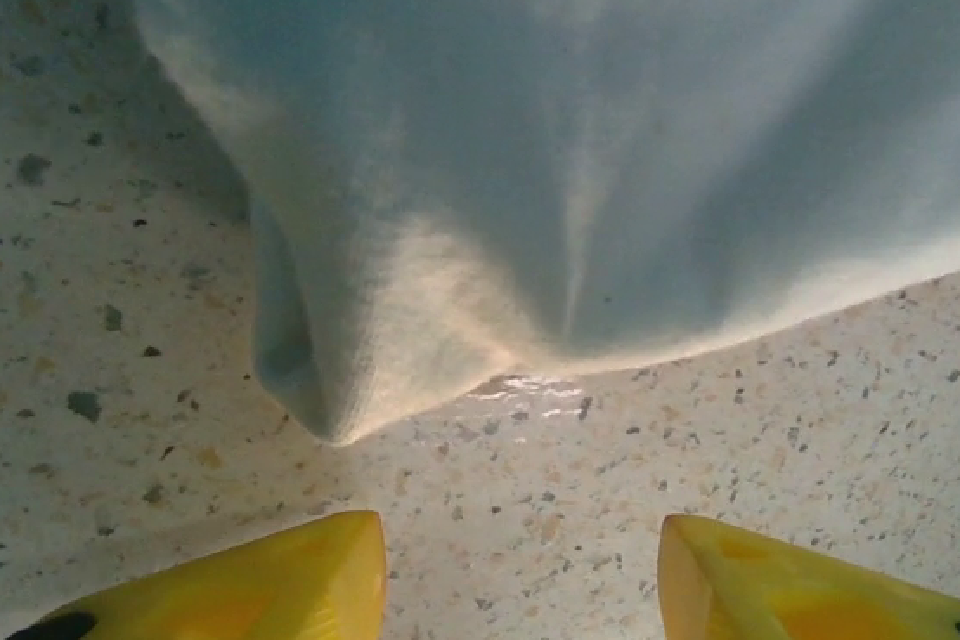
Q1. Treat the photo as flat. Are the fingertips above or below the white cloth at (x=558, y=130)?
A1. below

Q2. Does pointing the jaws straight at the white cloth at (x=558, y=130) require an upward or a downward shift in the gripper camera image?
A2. up

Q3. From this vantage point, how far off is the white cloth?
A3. 3.3 inches

